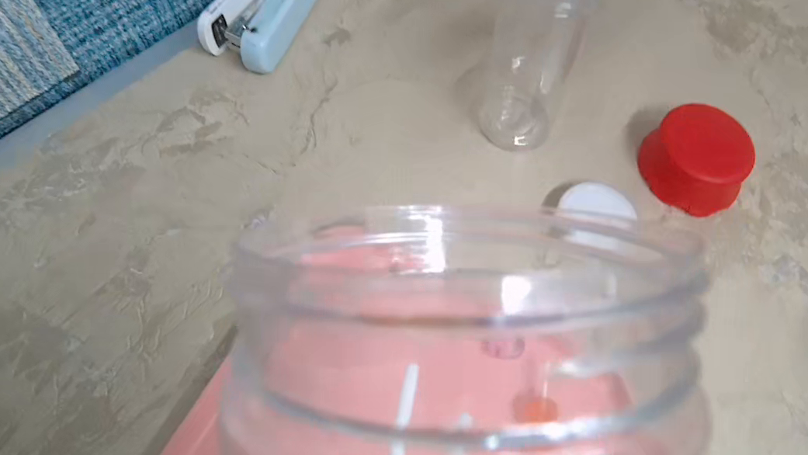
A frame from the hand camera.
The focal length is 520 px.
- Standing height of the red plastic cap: 3 cm
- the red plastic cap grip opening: 6 cm
